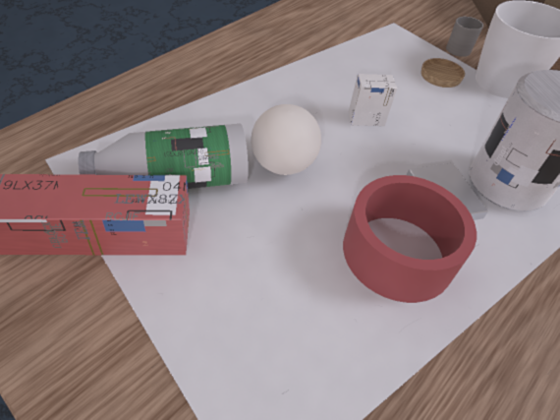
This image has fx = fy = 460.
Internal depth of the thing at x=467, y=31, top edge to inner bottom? ~3.6 cm.
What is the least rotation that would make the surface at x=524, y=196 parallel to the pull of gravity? ~0°.
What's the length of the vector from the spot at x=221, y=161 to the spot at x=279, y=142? ~5.4 cm.
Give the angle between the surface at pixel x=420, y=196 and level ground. ~90°.
